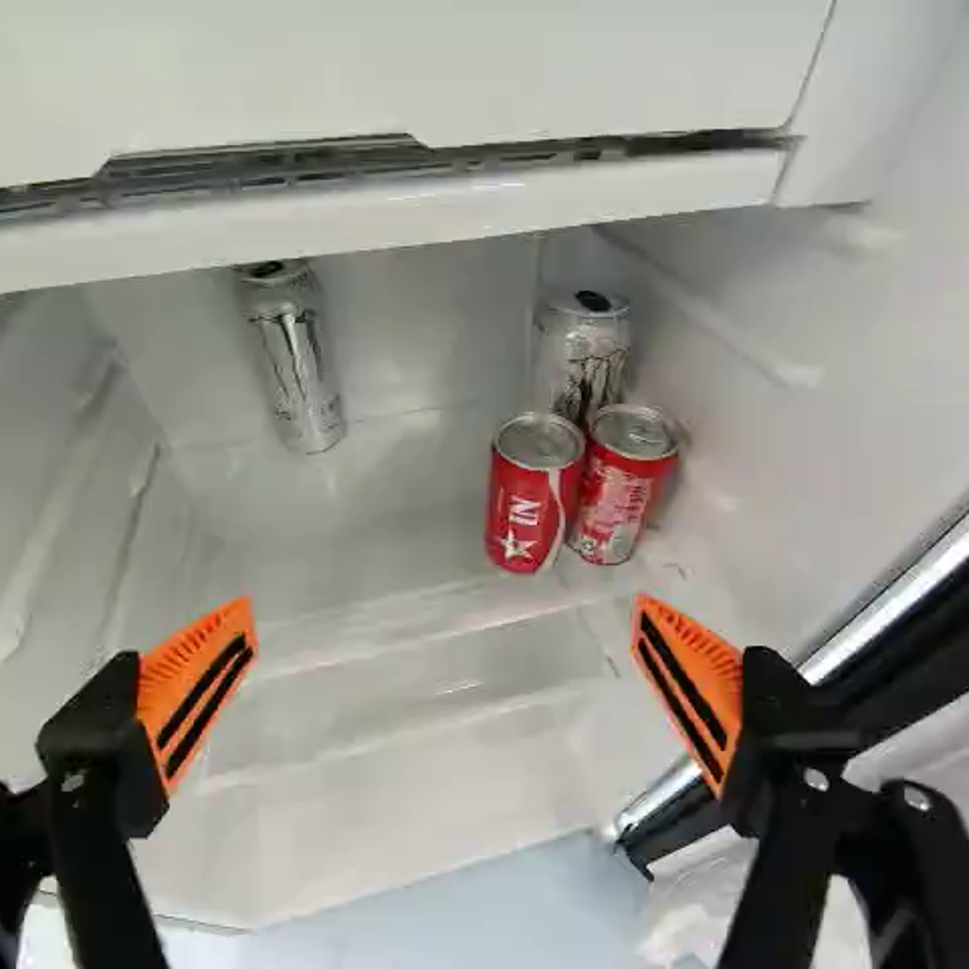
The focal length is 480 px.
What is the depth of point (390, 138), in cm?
13.1
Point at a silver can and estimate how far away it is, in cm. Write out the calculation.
Pixel: (279, 291)
Endpoints: (260, 363), (327, 349)
Span in the image = √((327 - 260)² + (363 - 349)²) = 68 px
True span ≈ 5.2 cm
Distance = focal length × true span / span in the image = 480 × 5.2 / 68 = 36.7 cm
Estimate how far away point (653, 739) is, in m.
0.433
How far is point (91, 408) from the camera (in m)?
0.348
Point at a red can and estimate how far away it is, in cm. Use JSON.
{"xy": [537, 449], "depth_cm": 28.5}
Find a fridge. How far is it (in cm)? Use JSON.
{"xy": [45, 473], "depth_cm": 28.6}
